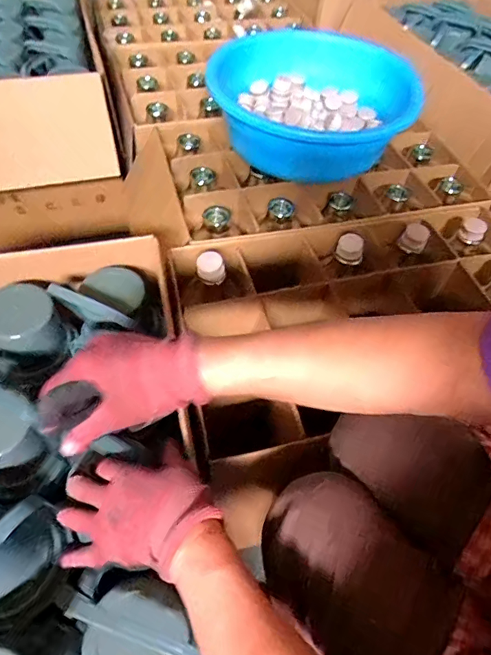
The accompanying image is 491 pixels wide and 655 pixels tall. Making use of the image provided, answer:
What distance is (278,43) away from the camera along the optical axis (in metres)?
0.950

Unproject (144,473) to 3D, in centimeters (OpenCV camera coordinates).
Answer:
(-9.0, 13.0, 39.9)

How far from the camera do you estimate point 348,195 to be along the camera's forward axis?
83.3 cm

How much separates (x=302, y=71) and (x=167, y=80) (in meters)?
0.308

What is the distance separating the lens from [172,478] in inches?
15.69

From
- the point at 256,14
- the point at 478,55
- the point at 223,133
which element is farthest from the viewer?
the point at 256,14

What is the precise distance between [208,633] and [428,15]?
1387 millimetres

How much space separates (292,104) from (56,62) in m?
0.527

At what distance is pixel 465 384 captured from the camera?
313 mm

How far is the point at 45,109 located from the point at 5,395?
626mm

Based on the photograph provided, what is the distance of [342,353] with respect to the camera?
33.7cm

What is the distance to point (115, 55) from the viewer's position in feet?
3.482

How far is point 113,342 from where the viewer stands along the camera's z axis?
0.338m

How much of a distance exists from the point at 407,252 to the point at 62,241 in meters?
0.841

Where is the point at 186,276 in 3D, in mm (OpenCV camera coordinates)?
(-98, -85, 738)

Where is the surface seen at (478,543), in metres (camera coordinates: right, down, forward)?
(0.209, 0.193, 0.399)

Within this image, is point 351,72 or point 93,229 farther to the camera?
point 93,229

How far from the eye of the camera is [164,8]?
123.3cm

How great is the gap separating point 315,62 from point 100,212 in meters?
0.607

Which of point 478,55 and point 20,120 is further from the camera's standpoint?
point 478,55

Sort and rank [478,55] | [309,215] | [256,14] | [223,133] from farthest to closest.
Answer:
[256,14]
[478,55]
[223,133]
[309,215]

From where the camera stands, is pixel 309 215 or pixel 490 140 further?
pixel 490 140

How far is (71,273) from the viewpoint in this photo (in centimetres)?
64.0
